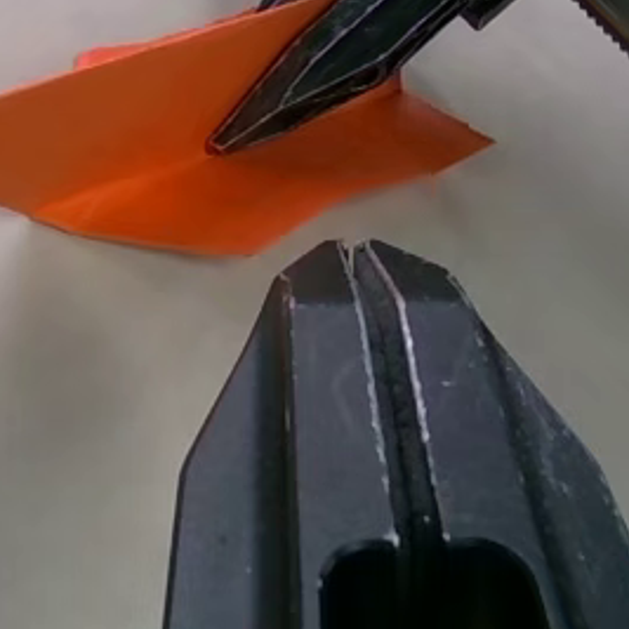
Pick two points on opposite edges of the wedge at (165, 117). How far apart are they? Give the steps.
Actual span ≈ 4.1 cm
Edge pixels: (147, 44), (201, 254)
Span in the image = √((201 − 147)² + (254 − 44)²) = 217 px
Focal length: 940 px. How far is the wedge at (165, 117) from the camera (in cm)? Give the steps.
Depth = focal length × actual span ÷ span in the image = 940 × 4.1 ÷ 217 = 17.8 cm
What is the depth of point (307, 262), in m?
0.084
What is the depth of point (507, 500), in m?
0.062
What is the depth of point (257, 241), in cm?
18.8
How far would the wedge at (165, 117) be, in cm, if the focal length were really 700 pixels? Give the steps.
Depth = focal length × actual span ÷ span in the image = 700 × 4.1 ÷ 217 = 13.2 cm
